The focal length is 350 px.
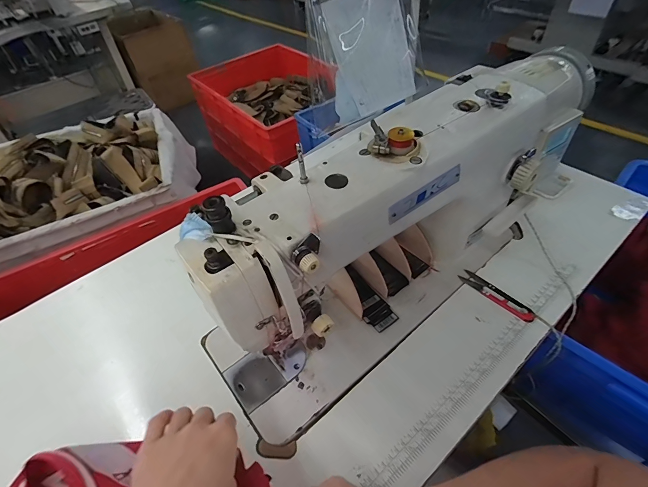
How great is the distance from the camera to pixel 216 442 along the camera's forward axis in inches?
9.58

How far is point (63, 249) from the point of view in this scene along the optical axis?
3.432 feet

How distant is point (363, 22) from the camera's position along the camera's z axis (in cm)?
64.4

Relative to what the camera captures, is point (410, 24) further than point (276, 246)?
Yes

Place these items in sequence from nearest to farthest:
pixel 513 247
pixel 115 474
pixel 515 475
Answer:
1. pixel 115 474
2. pixel 515 475
3. pixel 513 247

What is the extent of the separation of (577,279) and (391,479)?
375 mm

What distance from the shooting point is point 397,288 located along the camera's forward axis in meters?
0.49

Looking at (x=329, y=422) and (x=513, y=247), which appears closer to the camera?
(x=329, y=422)

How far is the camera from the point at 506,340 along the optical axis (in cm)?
43.5

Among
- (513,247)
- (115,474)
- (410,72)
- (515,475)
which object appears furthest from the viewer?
(410,72)

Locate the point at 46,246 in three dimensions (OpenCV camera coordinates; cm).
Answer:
(-84.0, 0.9, 104.8)

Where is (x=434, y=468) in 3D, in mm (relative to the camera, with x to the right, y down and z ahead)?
(111, 227, 350)

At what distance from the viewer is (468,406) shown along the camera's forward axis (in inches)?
15.18

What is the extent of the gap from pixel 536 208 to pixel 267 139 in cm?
117.3

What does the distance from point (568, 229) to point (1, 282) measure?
1.39 metres

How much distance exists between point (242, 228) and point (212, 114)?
197.9 cm

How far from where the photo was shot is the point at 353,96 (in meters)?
0.70

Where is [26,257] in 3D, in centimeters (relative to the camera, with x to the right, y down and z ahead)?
(-89.4, 4.2, 104.1)

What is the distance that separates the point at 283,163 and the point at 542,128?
1235 millimetres

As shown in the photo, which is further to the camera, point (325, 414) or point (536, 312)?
point (536, 312)

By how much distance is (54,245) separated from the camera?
1055mm

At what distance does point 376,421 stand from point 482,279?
24.8 cm

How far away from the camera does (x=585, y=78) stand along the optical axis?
49.1 cm
